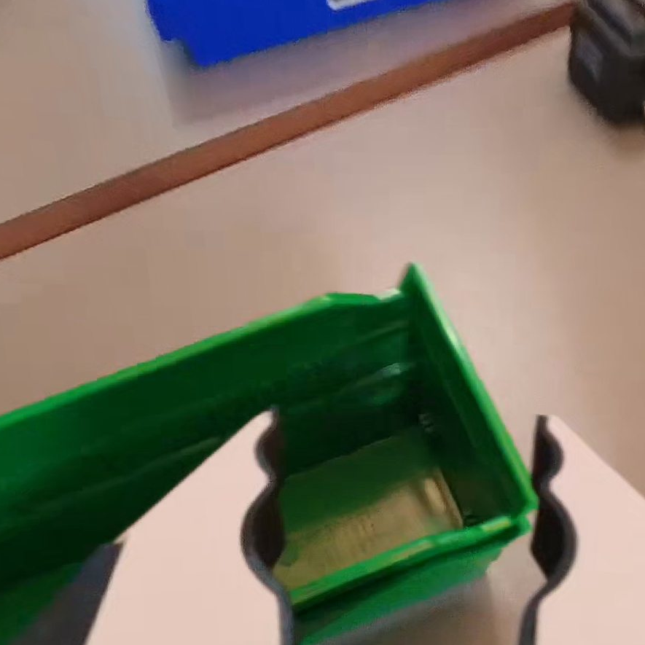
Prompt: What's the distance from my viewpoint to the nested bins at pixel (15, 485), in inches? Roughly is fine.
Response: Roughly 10 in.

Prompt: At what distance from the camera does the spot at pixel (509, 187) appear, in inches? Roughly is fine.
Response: Roughly 16 in from the viewpoint.

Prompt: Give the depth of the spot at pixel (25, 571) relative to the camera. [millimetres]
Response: Around 287 mm.

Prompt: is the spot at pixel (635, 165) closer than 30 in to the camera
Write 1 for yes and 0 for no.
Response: 1

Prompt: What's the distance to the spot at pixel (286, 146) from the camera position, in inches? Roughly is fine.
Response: Roughly 19 in.

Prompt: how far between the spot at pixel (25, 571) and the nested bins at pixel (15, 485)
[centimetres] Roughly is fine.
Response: Estimated: 7 cm.

